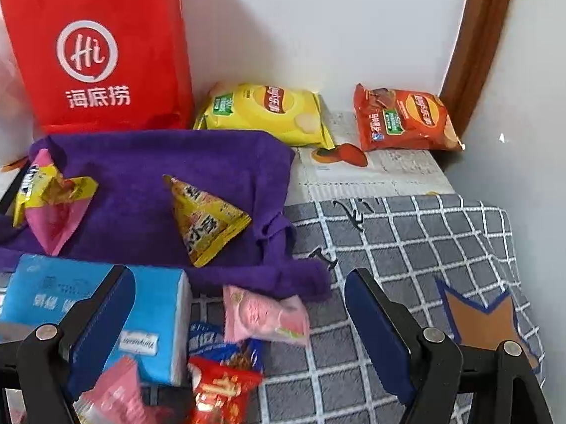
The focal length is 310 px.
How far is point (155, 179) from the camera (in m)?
0.365
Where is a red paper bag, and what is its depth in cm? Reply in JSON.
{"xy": [100, 44], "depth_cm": 30.5}
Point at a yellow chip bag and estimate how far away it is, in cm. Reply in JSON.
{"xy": [269, 111], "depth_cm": 41.2}
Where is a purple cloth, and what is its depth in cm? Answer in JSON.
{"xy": [155, 168], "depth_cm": 37.9}
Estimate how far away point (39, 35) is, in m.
0.285
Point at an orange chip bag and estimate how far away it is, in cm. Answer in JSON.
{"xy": [404, 119], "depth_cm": 41.8}
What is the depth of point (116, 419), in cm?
13.0
